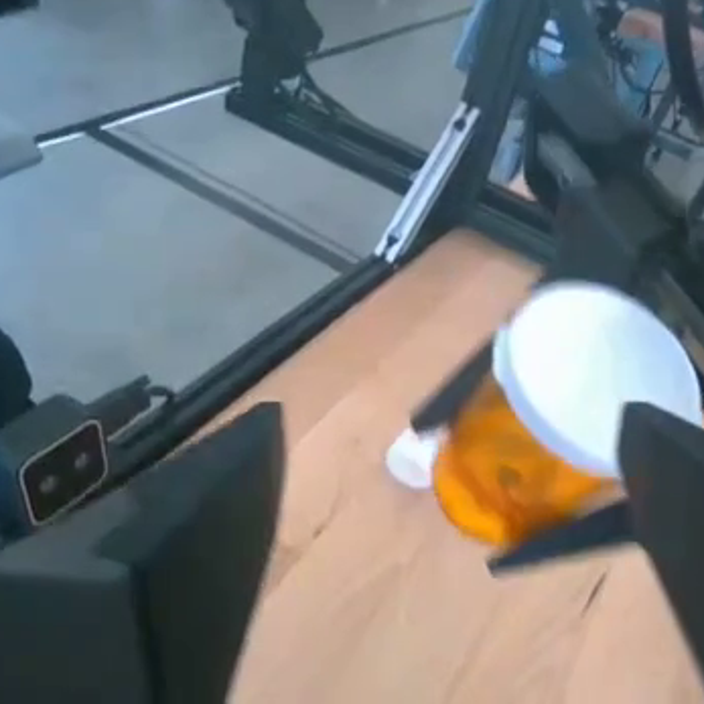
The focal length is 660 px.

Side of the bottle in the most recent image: right.
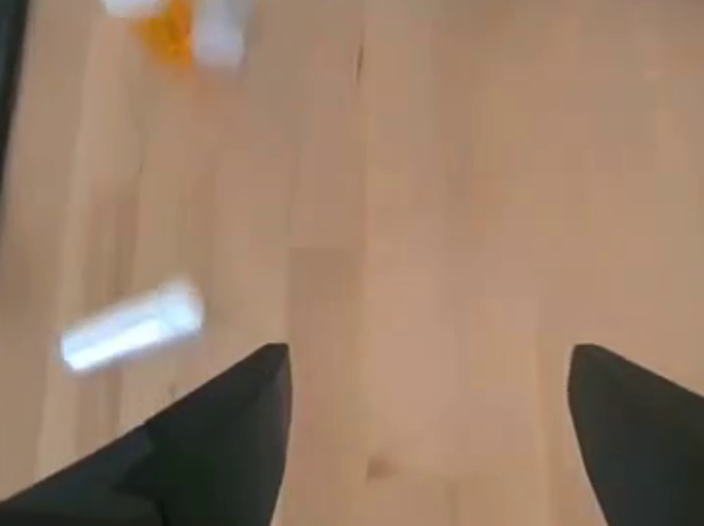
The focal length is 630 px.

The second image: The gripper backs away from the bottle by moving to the right.
